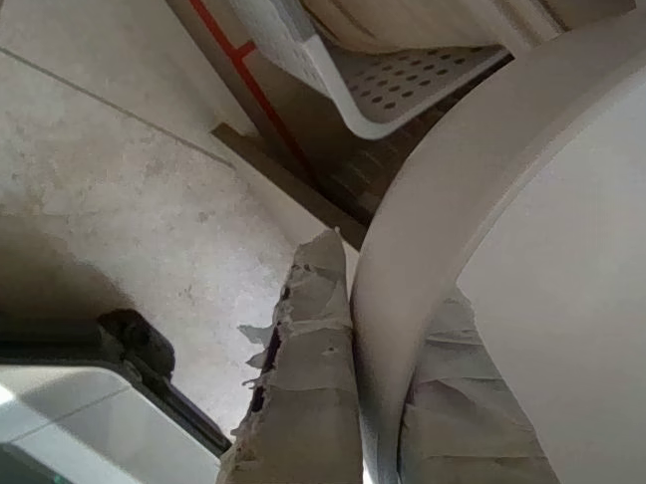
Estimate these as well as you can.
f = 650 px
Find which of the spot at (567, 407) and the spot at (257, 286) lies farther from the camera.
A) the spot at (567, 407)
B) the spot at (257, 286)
B) the spot at (257, 286)
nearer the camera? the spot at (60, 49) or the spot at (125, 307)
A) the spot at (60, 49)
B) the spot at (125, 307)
A) the spot at (60, 49)
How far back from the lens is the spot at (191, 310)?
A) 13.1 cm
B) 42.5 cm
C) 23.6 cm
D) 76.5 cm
D) 76.5 cm
